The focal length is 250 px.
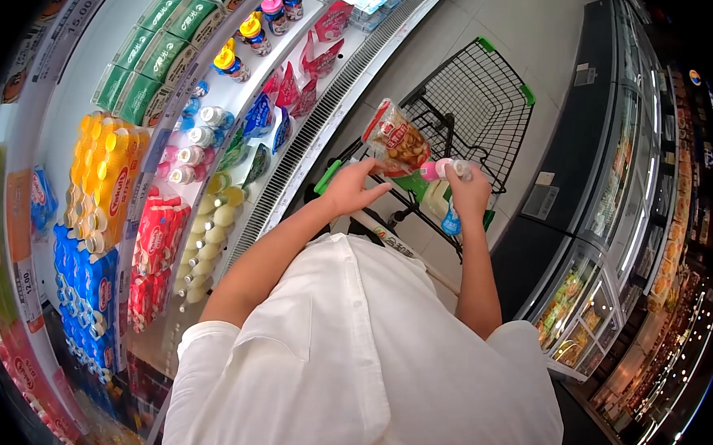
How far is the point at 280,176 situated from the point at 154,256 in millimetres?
609

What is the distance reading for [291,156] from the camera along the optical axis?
0.997 m

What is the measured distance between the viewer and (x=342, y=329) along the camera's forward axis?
268 mm

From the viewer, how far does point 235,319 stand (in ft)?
1.076

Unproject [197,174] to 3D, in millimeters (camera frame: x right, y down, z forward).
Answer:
(-434, -139, 579)

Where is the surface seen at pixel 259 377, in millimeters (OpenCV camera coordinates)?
(-95, 151, 197)

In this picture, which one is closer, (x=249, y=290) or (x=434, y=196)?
(x=249, y=290)

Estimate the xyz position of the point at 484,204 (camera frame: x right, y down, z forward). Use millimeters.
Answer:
(268, -41, 476)

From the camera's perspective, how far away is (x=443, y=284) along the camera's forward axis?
647 mm

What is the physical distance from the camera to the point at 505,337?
0.294 m

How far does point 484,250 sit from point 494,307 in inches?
4.65

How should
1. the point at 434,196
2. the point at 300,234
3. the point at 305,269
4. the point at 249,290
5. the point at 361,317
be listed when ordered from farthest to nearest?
1. the point at 434,196
2. the point at 300,234
3. the point at 305,269
4. the point at 249,290
5. the point at 361,317

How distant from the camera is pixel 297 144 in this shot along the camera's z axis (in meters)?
0.981

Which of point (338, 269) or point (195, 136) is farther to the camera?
point (195, 136)

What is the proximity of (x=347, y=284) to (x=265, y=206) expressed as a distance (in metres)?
0.817

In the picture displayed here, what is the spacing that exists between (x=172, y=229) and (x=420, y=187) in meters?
0.795

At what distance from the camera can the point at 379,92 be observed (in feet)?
5.097

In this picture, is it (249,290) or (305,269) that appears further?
(305,269)

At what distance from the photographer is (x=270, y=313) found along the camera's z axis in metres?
0.294

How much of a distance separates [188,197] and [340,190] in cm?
49.1

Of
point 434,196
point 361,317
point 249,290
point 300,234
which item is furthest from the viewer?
point 434,196

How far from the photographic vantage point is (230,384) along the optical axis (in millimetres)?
188

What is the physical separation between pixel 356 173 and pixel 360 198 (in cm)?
5.3
